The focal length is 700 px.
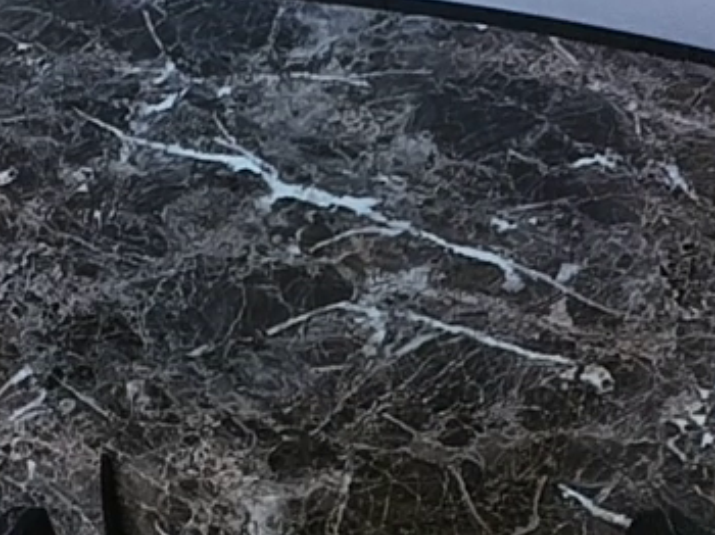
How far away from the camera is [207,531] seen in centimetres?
29.3

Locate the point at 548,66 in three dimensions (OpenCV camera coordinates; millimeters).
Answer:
(117, -121, 404)

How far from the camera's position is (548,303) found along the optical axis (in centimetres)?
33.7

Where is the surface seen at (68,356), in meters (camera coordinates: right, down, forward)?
(-0.145, 0.047, 0.331)

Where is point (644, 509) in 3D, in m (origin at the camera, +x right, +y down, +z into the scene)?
(0.130, 0.112, 0.290)

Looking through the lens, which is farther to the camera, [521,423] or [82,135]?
[82,135]

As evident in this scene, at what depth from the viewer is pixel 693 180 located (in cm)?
36.5

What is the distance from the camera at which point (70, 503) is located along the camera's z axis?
0.298 metres

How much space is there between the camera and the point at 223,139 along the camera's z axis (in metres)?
0.385

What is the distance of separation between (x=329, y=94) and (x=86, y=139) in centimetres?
14.7

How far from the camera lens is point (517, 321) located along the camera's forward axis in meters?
0.333

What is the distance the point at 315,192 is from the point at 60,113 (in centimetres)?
17.4

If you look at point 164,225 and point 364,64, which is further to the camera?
point 364,64

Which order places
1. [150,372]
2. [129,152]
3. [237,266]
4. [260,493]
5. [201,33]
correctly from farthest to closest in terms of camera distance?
[201,33]
[129,152]
[237,266]
[150,372]
[260,493]

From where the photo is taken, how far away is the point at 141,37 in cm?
42.4

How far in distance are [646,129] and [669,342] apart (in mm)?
131

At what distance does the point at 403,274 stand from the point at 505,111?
120 mm

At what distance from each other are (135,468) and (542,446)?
186 mm

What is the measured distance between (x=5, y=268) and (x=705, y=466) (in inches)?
14.74

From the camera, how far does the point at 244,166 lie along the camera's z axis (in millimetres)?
377

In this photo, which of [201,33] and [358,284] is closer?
[358,284]

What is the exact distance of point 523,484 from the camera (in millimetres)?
299

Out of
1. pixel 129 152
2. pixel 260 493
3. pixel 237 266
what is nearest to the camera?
pixel 260 493
